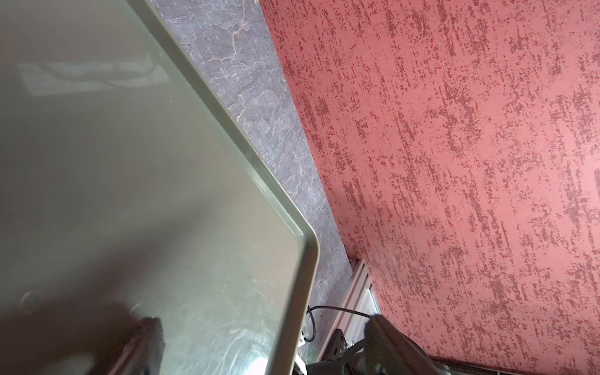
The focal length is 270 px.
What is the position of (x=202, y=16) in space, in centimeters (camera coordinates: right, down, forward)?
(-16.3, -26.7, 42.7)

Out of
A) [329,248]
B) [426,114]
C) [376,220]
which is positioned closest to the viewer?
[426,114]

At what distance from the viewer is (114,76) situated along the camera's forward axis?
3.73 inches

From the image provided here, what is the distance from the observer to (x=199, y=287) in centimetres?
11.4

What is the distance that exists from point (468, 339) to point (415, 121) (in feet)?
1.661

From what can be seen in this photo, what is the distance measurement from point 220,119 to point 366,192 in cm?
59.8

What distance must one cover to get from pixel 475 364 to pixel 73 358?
89.7 centimetres

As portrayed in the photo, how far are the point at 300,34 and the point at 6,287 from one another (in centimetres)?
66.9

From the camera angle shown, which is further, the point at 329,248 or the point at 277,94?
the point at 329,248

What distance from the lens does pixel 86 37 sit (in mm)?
88

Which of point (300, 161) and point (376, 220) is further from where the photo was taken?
point (376, 220)

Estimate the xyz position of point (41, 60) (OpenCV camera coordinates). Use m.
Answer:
(-0.083, -0.038, 0.076)

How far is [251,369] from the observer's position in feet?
0.430

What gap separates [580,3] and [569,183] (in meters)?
0.266

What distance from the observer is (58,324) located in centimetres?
7.0

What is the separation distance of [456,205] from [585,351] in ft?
1.143

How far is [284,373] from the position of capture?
141 millimetres

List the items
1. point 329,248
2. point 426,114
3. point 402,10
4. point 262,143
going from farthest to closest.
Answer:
point 329,248, point 426,114, point 402,10, point 262,143

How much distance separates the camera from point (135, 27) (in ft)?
0.344

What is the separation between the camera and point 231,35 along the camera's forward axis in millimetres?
482

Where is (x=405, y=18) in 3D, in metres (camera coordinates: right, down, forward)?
(0.196, -0.302, 0.541)

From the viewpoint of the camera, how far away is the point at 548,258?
59.7 cm

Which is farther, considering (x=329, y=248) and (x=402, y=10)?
(x=329, y=248)
